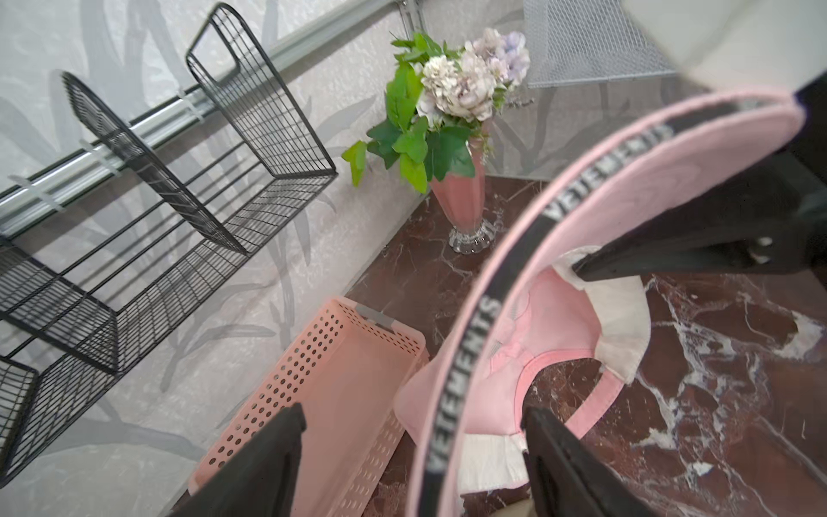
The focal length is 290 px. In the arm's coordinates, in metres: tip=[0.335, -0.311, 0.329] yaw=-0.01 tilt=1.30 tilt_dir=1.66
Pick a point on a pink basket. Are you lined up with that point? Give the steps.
Pink basket: pixel (357, 354)
Spot straight below the gripper: below the image
Offset right in the image ≈ -0.207 m
Offset up in the image ≈ 0.224 m
Image right, in the arm's axes = (cos(yaw), sin(yaw)) = (cos(-0.01), sin(-0.01)) = (1.000, -0.010)
Image up, in the arm's axes = (-sin(yaw), cos(yaw)) = (0.010, 1.000)
Move = offset right × image right + offset up × image up = -0.207 × (1.000, -0.010) + 0.224 × (0.010, 1.000) = (-0.205, 0.226) m
Goal = tip + move = (0.335, -0.311) + (-0.205, 0.226) = (0.130, -0.085) m
Length of the move = √((-0.205)² + 0.226²) = 0.305 m
Lined up (within 0.02 m)? 0.305 ≥ 0.02, so no
